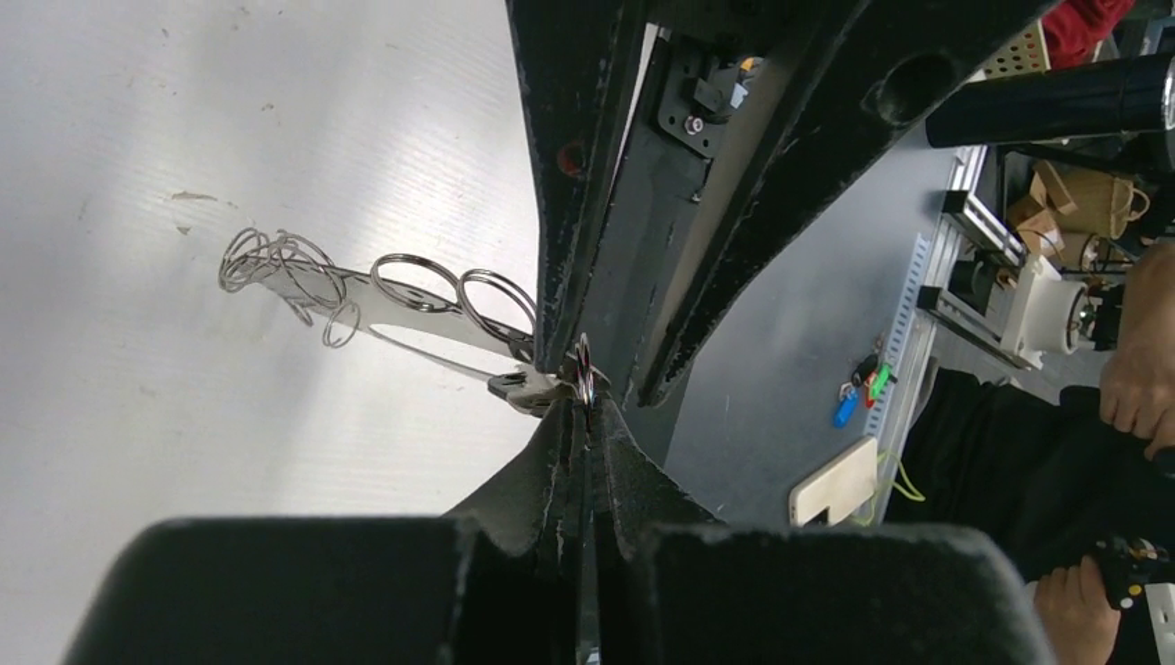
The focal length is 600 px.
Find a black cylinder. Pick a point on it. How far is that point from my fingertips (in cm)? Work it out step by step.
Where the fingertips would meet: at (589, 412), depth ≈ 14.9 cm
Black cylinder: at (1103, 97), depth ≈ 57.1 cm
Ahead = object depth − fingertip depth = 57.1 − 14.9 = 42.2 cm
Right of the fingertips ≈ 49.0 cm
Down from the fingertips ≈ -24.9 cm
Distance = √(ahead² + right² + down²) = √(42.2² + 49.0² + (-24.9)²) = 69.3 cm
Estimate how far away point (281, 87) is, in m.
0.294
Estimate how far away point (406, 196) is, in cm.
34.1
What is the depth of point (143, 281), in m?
0.274
